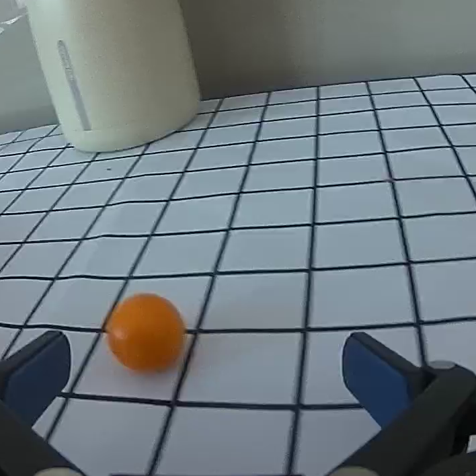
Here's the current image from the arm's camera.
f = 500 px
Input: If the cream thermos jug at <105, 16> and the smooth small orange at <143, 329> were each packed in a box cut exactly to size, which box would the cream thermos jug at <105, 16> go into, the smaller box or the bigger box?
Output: the bigger box
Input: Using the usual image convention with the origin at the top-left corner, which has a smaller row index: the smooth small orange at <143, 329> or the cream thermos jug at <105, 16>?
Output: the cream thermos jug
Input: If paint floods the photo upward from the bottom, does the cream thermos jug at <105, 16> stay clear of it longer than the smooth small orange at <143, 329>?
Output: yes
